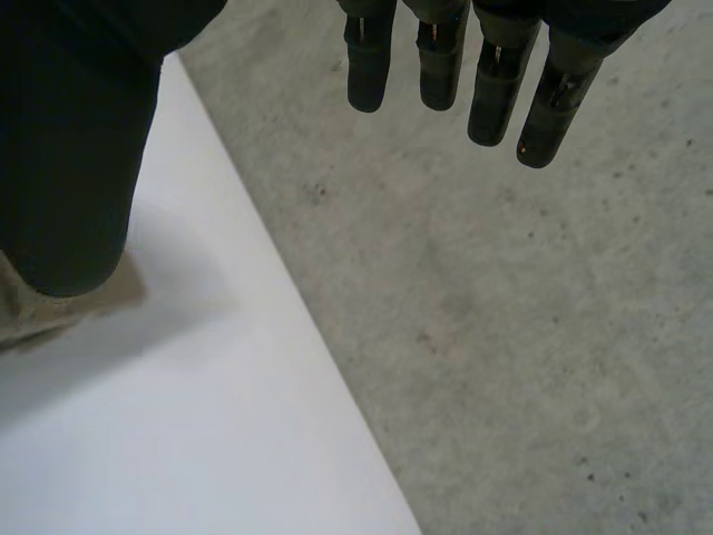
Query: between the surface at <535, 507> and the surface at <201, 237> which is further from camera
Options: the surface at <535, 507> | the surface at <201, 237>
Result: the surface at <535, 507>
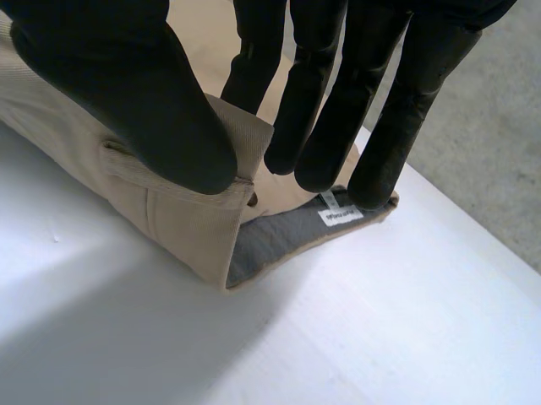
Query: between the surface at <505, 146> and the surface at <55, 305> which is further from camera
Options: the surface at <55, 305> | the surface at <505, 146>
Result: the surface at <505, 146>
